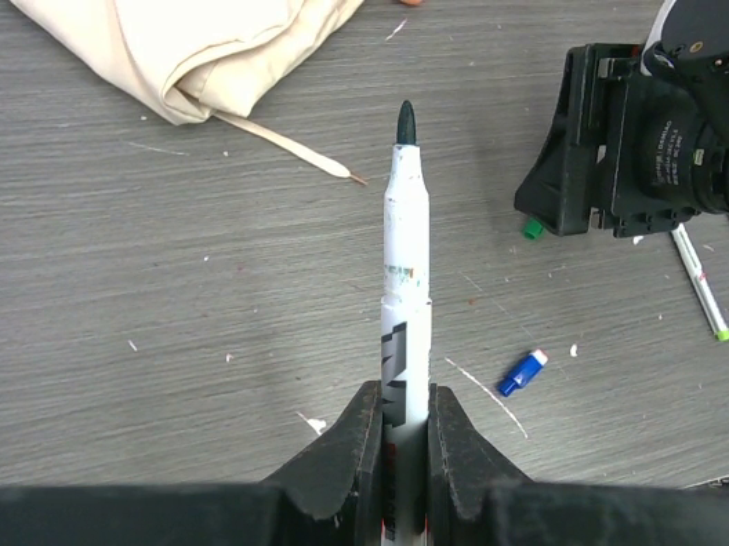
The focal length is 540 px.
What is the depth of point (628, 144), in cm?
28.0
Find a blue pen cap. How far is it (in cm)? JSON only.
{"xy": [533, 364], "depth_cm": 36.8}
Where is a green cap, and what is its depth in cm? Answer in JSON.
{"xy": [529, 233], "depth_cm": 39.3}
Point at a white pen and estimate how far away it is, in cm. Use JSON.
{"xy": [406, 323], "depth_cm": 10.2}
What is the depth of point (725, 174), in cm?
24.2
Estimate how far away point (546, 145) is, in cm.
32.4
